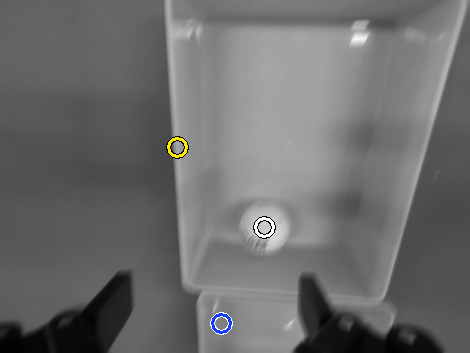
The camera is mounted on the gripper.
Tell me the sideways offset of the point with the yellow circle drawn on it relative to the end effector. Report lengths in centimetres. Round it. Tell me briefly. For the point with the yellow circle drawn on it: 5 cm left.
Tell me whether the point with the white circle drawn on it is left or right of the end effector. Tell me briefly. The point with the white circle drawn on it? right.
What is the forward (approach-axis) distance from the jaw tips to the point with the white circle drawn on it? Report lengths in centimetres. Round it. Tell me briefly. The point with the white circle drawn on it: 19 cm.
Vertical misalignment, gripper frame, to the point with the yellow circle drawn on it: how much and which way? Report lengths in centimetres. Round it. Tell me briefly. It's 8 cm up.
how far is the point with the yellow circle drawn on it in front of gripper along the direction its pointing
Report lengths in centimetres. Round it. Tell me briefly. Approx. 13 cm.
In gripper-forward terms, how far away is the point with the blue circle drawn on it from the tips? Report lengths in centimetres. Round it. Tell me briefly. 31 cm.
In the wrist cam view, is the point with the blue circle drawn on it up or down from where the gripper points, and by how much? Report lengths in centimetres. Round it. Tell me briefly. Should be 24 cm down.
